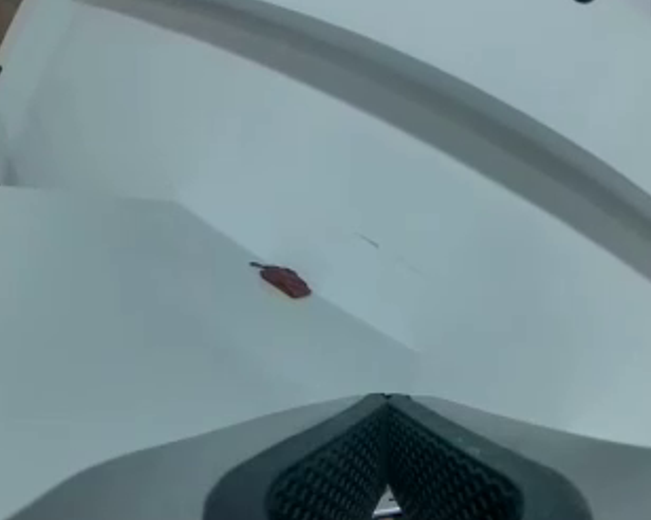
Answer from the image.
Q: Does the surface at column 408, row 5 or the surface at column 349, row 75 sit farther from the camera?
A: I think the surface at column 349, row 75.
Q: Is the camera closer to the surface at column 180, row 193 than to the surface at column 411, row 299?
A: no
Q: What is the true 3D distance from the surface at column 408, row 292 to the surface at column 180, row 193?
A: ~802 millimeters
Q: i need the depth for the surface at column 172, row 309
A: It's 547 millimeters away.
